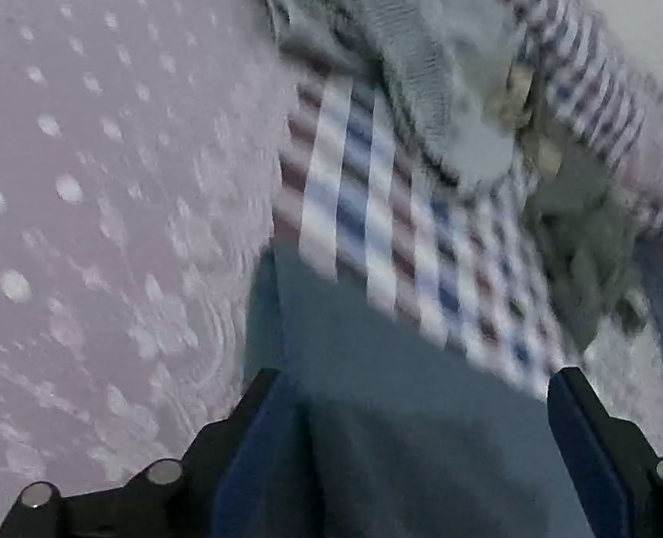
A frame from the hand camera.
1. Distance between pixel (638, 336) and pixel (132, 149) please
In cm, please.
91.0 cm
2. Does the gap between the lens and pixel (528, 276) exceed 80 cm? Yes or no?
no
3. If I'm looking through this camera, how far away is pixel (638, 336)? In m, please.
0.772 m
